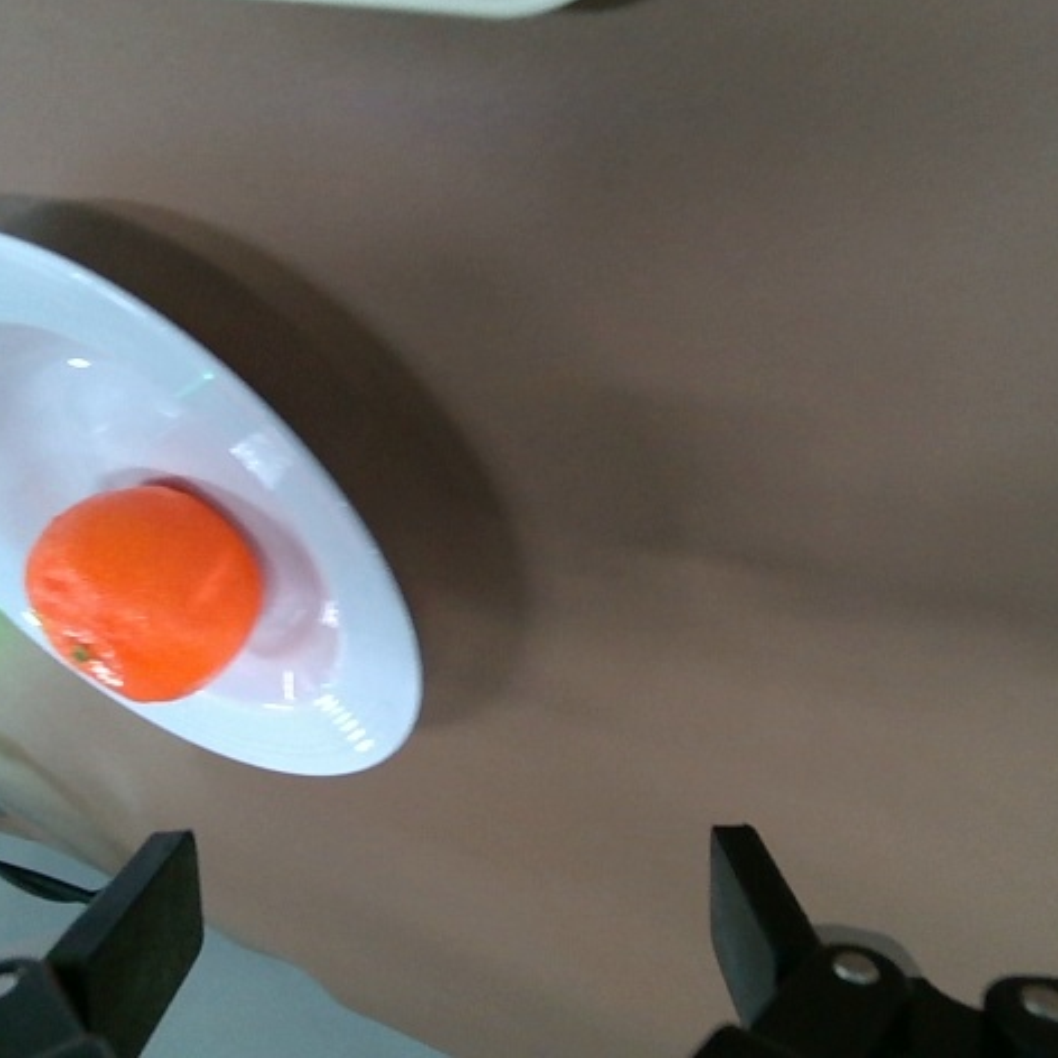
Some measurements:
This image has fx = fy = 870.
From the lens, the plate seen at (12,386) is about 27.7 cm away.
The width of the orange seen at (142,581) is 6.8 cm.
